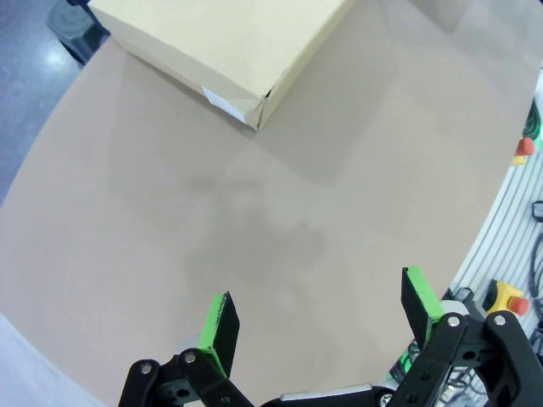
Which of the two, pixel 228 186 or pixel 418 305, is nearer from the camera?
pixel 418 305

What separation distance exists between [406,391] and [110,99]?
1.344 feet

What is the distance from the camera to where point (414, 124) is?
378 mm

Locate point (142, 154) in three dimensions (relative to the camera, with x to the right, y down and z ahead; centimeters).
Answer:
(-16.3, -7.7, 33.9)

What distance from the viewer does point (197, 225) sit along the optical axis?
352 millimetres

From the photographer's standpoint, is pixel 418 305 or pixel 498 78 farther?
pixel 498 78

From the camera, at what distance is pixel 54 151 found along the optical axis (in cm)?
32.3

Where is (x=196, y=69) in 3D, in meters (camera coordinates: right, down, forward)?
(-0.075, -0.136, 0.252)

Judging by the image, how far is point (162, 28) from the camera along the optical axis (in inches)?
8.76

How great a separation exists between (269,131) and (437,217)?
25.5 cm

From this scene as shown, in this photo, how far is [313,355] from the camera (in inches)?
14.90

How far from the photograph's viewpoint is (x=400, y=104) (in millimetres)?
375

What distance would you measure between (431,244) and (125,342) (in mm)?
435

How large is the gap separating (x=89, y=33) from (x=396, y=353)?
1205 millimetres

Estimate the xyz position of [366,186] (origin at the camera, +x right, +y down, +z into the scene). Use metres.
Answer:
(0.112, -0.041, 0.374)

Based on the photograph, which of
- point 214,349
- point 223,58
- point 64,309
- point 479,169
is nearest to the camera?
point 214,349

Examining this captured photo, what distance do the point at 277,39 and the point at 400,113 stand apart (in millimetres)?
217

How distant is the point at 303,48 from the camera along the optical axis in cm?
23.6

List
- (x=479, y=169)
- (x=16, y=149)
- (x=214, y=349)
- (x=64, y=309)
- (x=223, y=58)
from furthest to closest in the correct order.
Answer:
(x=16, y=149), (x=479, y=169), (x=64, y=309), (x=223, y=58), (x=214, y=349)

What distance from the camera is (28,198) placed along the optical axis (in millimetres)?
320

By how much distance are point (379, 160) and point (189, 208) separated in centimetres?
24.3

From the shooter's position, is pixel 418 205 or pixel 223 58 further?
pixel 418 205

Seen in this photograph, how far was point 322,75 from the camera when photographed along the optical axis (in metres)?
0.36
